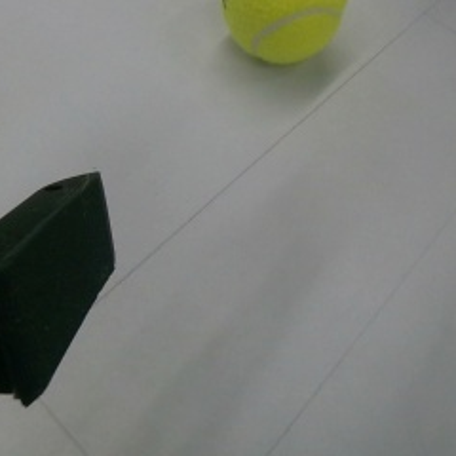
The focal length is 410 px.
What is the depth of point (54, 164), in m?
0.20
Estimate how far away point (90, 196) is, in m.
0.09
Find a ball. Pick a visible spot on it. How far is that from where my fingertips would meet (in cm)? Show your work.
Where the fingertips would meet: pixel (288, 210), depth ≈ 10.8 cm
Ball: pixel (285, 29), depth ≈ 20.1 cm
Forward = object depth - fingertip depth = 20.1 - 10.8 = 9.3 cm
Right of the fingertips ≈ 0.3 cm
Down from the fingertips ≈ -9.2 cm
Straight-line distance = √(forward² + right² + down²) = √(9.3² + 0.3² + (-9.2)²) = 13.1 cm
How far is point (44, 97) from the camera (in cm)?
21.6
